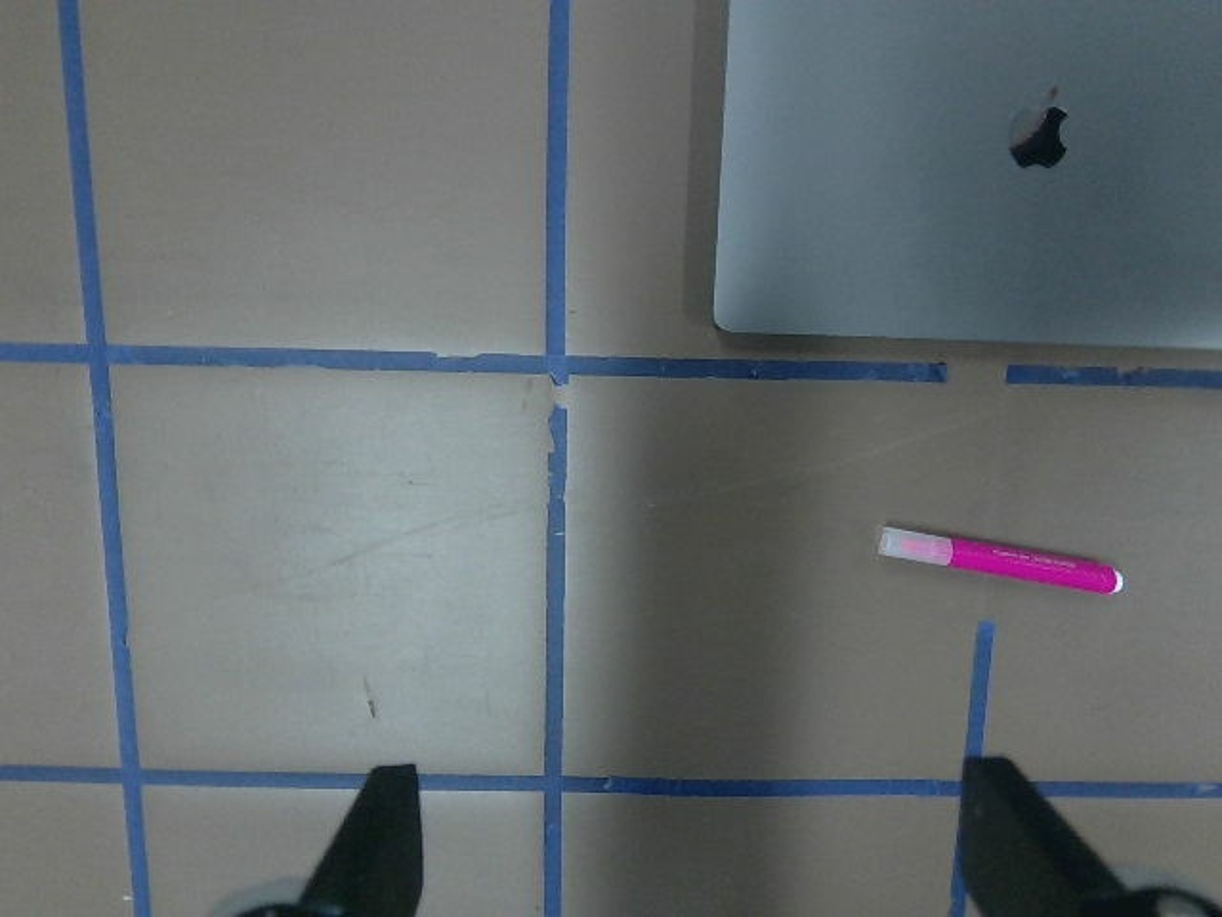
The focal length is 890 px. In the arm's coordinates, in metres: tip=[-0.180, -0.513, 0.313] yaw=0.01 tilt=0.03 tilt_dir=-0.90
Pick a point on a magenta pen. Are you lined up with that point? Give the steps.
Magenta pen: pixel (913, 545)
Where the gripper would land: (633, 487)
Gap right in the image ≈ 0.153 m
Gap up in the image ≈ -0.035 m
Image right, in the arm's axes = (cos(yaw), sin(yaw)) = (cos(0.01), sin(0.01)) = (1.000, 0.010)
Image up, in the arm's axes = (-sin(yaw), cos(yaw)) = (-0.010, 1.000)
Move = gap right · image right + gap up · image up = 0.153 · (1.000, 0.010) + (-0.035) · (-0.010, 1.000) = (0.153, -0.033) m
Target = tip + move = (-0.180, -0.513) + (0.153, -0.033) = (-0.027, -0.546) m
Length of the move = √(0.153² + (-0.033)²) = 0.157 m
Lined up (within 0.02 m)? 0.157 ≥ 0.02, so no
